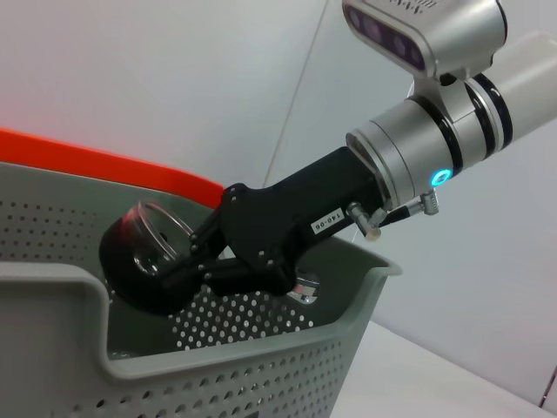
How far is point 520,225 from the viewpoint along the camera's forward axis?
0.862 m

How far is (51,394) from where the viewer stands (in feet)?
0.564

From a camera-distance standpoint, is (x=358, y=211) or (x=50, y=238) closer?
(x=358, y=211)

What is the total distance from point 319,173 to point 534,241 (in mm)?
654

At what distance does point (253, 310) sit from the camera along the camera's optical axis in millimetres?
471

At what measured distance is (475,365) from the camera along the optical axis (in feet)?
2.883

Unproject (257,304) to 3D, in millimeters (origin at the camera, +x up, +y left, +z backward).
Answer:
(-82, 14, -470)

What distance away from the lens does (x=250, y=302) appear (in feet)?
1.555

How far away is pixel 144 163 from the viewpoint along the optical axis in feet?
1.571

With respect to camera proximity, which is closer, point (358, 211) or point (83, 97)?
point (358, 211)

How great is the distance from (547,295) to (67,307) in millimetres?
835

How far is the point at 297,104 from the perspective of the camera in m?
0.682

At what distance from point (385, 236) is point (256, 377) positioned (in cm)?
75.1

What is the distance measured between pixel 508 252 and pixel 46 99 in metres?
0.736

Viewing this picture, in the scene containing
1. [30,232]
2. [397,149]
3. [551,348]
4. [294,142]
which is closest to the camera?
[397,149]

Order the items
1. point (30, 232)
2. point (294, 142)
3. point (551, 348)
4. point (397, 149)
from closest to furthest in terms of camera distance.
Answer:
point (397, 149) → point (30, 232) → point (294, 142) → point (551, 348)

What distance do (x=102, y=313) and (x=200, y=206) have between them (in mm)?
345

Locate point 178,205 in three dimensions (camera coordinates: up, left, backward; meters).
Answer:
(0.006, 0.091, -0.511)

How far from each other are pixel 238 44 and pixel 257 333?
29.7 centimetres

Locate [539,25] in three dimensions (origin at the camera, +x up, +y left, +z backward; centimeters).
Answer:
(30.7, -43.6, -87.6)

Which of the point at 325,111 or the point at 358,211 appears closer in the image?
the point at 358,211

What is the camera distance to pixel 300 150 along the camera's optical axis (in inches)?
28.73

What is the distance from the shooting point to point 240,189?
0.341 meters
